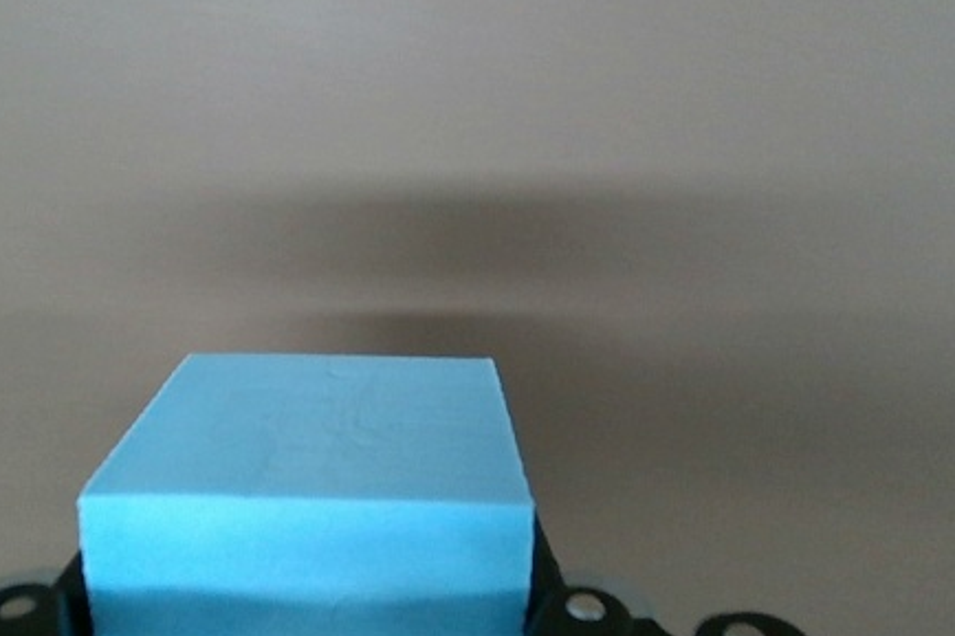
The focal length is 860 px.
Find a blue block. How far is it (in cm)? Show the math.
Position in the image: (309, 529)
Endpoints: (82, 535), (531, 535)
Size in the image = 531 - 82 = 449 px
Physical size ≈ 6.4 cm
Distance from the camera = focal length × physical size / size in the image = 860 × 6.4 / 449 = 12.3 cm
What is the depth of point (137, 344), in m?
0.284
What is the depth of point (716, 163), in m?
0.271
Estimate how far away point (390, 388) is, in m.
0.155
